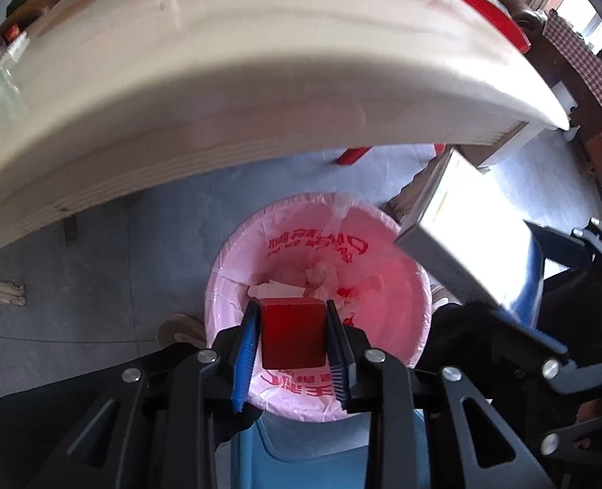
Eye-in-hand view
pink-lined trash bin pixel	(317, 279)
small red box (x, y)	(292, 333)
